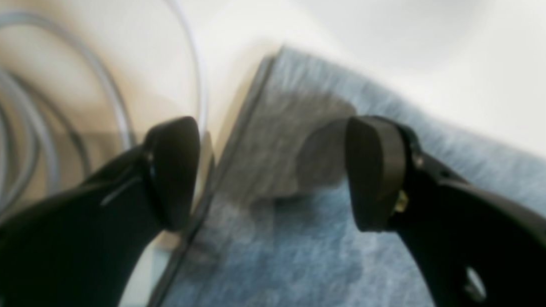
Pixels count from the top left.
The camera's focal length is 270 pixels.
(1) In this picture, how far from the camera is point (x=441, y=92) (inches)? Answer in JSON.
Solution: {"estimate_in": 5.8}
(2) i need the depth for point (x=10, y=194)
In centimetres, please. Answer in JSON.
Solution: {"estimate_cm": 12.3}
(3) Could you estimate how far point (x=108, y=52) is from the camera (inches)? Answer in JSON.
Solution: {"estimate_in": 5.0}
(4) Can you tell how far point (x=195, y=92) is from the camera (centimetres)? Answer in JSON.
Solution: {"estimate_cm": 13.2}
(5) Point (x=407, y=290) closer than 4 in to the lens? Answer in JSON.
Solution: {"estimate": false}
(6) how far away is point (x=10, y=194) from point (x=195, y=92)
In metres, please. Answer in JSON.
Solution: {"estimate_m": 0.095}
